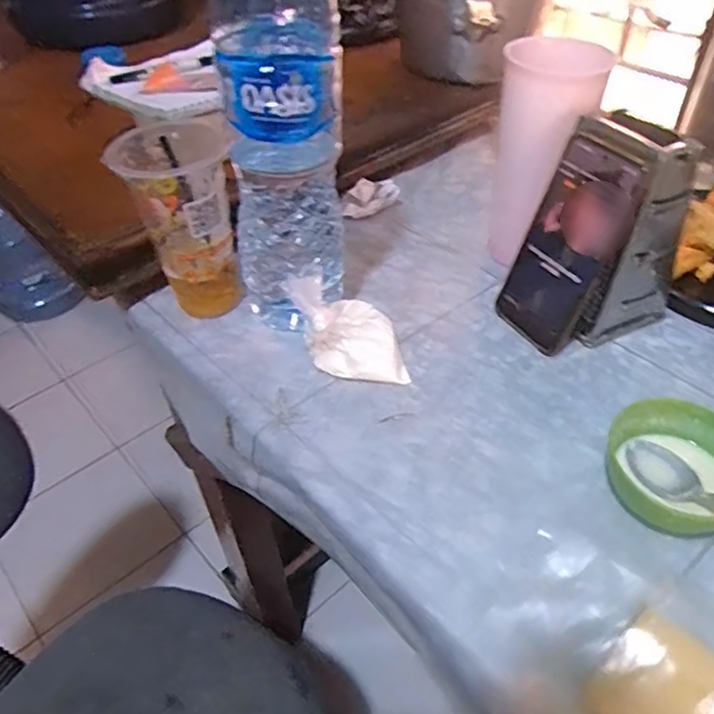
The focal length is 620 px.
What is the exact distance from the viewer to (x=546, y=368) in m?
0.524

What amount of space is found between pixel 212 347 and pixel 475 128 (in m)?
0.447

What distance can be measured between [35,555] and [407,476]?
1167 mm

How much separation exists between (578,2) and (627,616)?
714 millimetres

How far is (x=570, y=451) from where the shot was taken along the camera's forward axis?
461 millimetres

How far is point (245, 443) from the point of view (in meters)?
0.490

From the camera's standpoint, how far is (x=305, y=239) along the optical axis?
504mm

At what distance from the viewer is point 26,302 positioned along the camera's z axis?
183.6 cm

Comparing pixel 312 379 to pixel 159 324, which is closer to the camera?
pixel 312 379

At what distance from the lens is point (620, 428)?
1.420 ft

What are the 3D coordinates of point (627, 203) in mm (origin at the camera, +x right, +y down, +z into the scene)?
(198, -112, 457)

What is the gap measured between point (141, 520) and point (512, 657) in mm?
1101

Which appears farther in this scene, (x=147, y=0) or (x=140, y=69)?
(x=147, y=0)

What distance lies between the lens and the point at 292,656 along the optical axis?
776 mm

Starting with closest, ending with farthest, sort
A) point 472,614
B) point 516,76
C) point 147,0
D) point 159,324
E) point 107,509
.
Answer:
point 472,614 → point 516,76 → point 159,324 → point 147,0 → point 107,509

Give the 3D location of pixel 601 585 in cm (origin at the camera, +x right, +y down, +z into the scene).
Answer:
(14.2, 13.3, 36.2)

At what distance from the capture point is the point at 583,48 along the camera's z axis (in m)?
0.510

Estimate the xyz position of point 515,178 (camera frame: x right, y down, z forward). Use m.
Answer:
(0.138, -0.155, 0.543)

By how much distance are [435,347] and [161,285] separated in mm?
274

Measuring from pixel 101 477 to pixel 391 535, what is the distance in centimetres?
121.5

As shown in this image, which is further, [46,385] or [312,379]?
[46,385]

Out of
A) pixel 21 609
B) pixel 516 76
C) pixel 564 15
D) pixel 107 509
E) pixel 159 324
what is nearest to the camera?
pixel 516 76

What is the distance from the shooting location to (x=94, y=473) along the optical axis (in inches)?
57.35
